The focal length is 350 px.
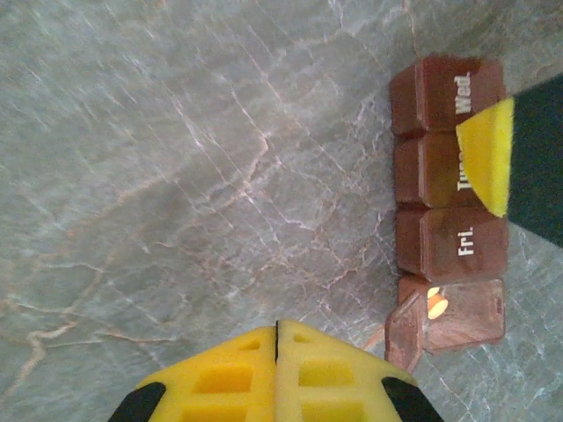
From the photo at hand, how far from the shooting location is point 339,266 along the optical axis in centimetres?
14.4

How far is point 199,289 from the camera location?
13.0 centimetres

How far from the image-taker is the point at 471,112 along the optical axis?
0.433ft

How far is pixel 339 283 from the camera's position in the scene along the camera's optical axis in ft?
0.47

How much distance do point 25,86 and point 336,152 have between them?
0.11 meters

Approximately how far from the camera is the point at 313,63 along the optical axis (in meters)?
0.14

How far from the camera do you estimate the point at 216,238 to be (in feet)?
0.43

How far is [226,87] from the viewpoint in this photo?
13.0cm

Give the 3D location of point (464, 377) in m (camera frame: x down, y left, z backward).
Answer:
(0.079, -0.089, -0.162)

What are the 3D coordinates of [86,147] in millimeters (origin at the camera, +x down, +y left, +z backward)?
(-22, 66, -119)

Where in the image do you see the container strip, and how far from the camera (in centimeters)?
(436, 171), 12.9 centimeters

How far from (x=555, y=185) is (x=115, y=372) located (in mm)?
149

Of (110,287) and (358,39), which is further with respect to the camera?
(358,39)

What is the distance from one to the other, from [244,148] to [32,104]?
0.237 ft

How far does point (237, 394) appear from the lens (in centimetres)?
5.8

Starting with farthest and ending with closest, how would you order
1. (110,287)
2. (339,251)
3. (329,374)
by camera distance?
(339,251) > (110,287) > (329,374)

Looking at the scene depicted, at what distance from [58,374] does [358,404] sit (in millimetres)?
111

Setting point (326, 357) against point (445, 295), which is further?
point (445, 295)

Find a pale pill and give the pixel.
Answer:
[436,304]
